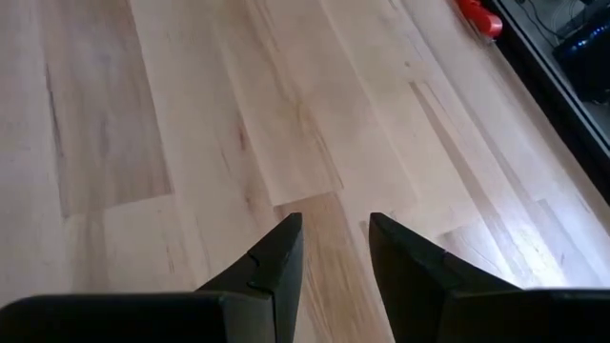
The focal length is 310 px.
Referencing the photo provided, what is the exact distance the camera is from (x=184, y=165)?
15.3 centimetres

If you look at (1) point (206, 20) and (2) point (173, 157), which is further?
(1) point (206, 20)

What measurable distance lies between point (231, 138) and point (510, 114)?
236 millimetres

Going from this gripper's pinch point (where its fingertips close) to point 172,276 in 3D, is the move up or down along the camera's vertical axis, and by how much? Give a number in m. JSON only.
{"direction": "down", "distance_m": 0.027}

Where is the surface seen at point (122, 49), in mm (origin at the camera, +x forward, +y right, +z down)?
(169, -105, -68)

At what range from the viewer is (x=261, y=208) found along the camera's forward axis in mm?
157

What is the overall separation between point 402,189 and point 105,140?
16.3cm

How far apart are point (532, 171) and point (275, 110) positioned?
0.672 ft

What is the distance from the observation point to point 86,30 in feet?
0.547

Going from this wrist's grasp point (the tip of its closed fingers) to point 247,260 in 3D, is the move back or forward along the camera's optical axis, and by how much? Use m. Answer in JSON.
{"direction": "back", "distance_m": 0.039}

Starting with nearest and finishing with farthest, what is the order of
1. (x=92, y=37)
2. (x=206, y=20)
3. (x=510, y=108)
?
(x=92, y=37) → (x=206, y=20) → (x=510, y=108)

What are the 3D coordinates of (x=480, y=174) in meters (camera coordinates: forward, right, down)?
(0.220, 0.120, 0.003)

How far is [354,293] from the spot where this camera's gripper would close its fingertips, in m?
0.062

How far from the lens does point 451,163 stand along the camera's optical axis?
21.5cm

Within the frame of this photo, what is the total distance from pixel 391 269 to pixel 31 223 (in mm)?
140

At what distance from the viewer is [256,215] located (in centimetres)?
15.4

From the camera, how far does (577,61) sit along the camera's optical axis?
2127mm

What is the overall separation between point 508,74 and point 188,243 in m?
0.310

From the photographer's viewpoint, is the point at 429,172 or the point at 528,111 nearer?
the point at 429,172

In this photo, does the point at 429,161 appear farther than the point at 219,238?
Yes

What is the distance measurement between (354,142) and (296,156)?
4.0cm

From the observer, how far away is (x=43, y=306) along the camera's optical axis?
0.114 ft

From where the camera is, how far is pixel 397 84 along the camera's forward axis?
23.2 cm

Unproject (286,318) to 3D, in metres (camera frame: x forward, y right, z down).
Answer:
(0.073, -0.006, 0.035)

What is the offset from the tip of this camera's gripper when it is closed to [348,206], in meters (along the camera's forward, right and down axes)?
(0.064, 0.010, 0.001)

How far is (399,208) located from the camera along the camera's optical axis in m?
0.185

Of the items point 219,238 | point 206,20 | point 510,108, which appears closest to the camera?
point 219,238
